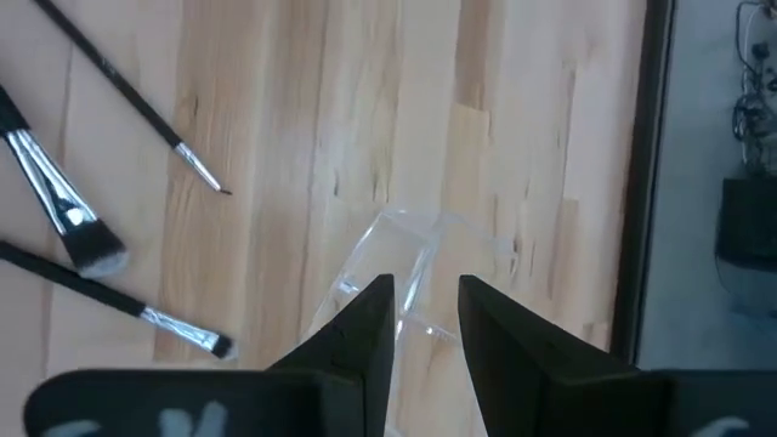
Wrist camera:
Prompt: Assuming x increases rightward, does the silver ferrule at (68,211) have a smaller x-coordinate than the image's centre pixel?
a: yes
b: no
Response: a

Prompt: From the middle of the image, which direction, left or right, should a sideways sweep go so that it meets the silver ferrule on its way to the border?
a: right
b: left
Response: b

